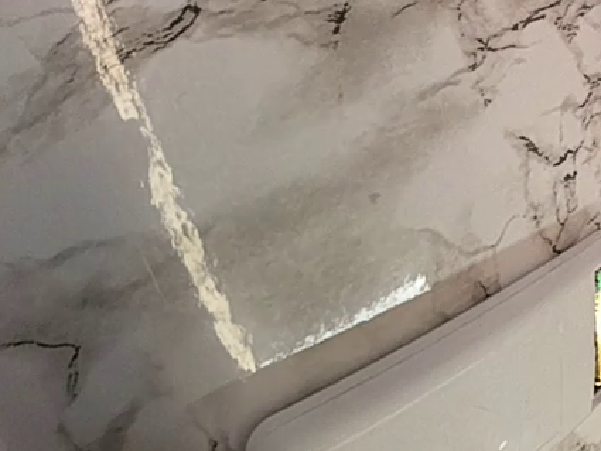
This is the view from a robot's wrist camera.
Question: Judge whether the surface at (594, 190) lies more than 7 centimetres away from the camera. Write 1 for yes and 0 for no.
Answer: 1

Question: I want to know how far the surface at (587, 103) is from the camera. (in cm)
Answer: Around 12.9 centimetres.

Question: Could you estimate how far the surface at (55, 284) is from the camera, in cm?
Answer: Around 7.8 centimetres.

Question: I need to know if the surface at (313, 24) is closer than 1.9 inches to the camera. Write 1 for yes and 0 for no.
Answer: 0

